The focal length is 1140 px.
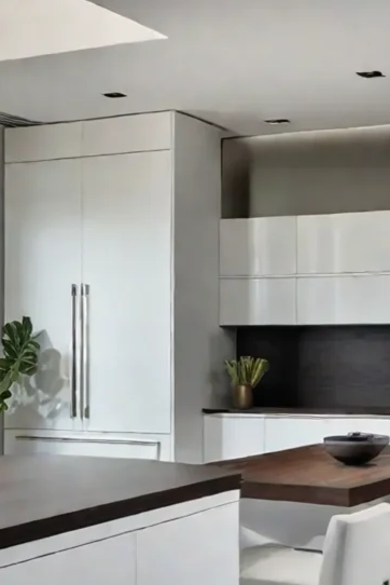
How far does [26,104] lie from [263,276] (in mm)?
1741

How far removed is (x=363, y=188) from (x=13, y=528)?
17.2 ft

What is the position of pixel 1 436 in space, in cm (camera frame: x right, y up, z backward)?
(-117, -87, -684)

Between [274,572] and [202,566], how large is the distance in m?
0.43

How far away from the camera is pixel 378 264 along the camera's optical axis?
6555 millimetres

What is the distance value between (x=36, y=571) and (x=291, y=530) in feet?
4.95

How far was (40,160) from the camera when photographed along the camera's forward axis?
678 centimetres

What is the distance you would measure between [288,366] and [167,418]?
116 centimetres

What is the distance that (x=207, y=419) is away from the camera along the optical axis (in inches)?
263

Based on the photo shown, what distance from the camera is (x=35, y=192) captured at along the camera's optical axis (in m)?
6.78

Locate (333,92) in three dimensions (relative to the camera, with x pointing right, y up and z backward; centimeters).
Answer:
(71, 103, -595)

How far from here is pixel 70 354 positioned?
6.63 meters

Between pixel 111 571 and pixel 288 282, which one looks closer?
pixel 111 571

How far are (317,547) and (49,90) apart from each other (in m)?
3.20

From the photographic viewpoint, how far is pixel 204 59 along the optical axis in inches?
208

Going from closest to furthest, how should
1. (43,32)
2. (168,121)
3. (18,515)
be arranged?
(18,515) < (43,32) < (168,121)

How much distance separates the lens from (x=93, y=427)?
6.54 metres

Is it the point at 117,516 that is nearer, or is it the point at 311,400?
the point at 117,516

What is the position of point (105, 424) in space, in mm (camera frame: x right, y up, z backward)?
(-518, -761, -6510)

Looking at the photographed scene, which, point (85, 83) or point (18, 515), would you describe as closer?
point (18, 515)

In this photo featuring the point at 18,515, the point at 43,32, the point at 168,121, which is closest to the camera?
the point at 18,515

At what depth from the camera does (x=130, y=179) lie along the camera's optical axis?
21.3 ft

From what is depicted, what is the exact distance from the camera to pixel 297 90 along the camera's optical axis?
19.4 feet
